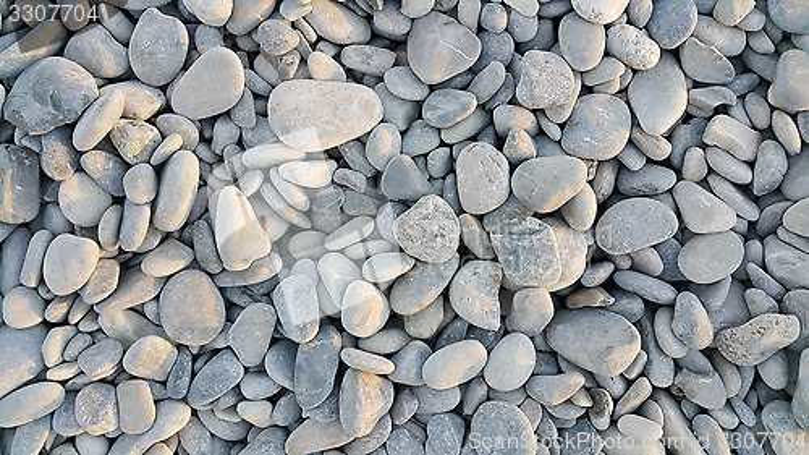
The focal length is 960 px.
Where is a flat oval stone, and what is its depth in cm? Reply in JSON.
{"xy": [322, 114], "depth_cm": 60.2}
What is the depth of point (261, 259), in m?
0.602
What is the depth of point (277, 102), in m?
0.603
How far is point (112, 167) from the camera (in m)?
0.590
